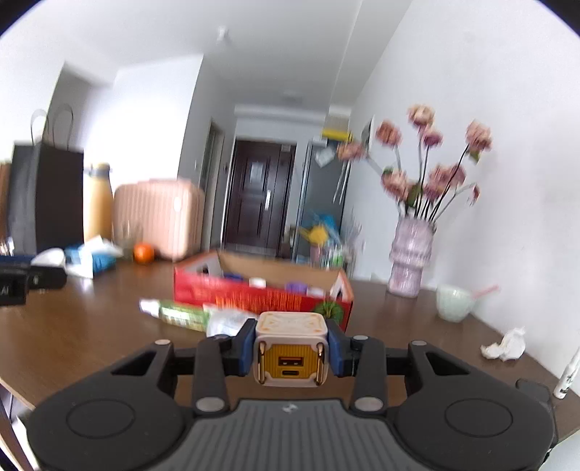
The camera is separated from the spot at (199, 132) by 3.1 m.
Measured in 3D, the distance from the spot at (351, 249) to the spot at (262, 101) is 3.2 m.
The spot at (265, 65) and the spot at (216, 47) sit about 0.7 m from each other.
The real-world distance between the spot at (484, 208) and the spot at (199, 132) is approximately 3.4 m.
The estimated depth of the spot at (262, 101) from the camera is 4.0 m.
